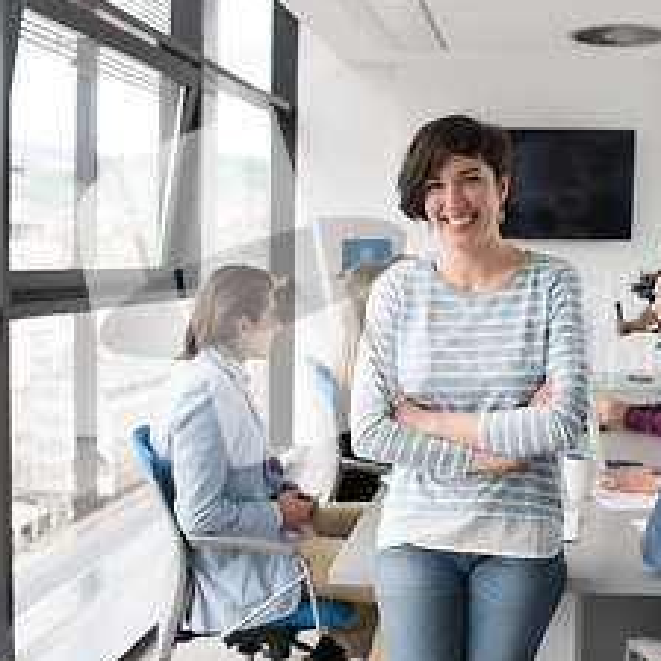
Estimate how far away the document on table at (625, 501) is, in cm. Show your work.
Edge pixels: (593, 497), (655, 503)
True span ≈ 15.4 cm
Span in pixels = √((655 - 593)² + (503 - 497)²) = 62 px
Focal length ≈ 840 px
Distance = focal length · true span / span in pixels = 840 · 15.4 / 62 = 208.6 cm
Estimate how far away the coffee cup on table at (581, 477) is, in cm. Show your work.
Edge pixels: (581, 454), (581, 501)
True span ≈ 11.8 cm
Span in pixels = 501 - 454 = 47 px
Distance = focal length · true span / span in pixels = 840 · 11.8 / 47 = 210.9 cm
